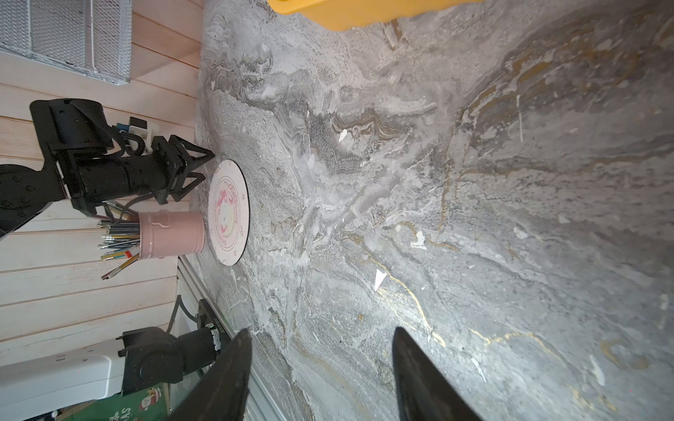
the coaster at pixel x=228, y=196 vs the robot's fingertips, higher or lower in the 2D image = higher
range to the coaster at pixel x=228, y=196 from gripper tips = 15 in
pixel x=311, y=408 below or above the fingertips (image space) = below
